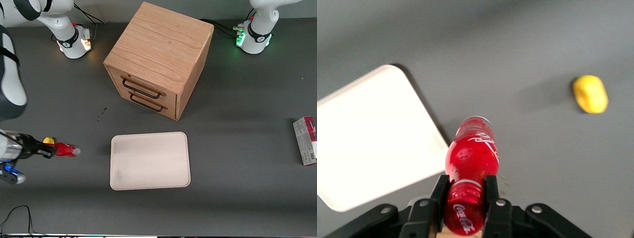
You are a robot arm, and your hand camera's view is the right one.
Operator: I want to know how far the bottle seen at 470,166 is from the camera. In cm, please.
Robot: About 16.1 centimeters.
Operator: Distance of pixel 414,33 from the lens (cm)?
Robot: Roughly 40.1 centimeters from the viewpoint.
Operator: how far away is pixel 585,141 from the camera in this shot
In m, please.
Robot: Depth: 0.465 meters.
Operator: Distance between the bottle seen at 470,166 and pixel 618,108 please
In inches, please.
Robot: 16.4 inches
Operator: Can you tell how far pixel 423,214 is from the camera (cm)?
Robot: Around 10.1 centimeters.
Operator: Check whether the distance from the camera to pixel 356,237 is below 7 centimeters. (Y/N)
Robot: N.
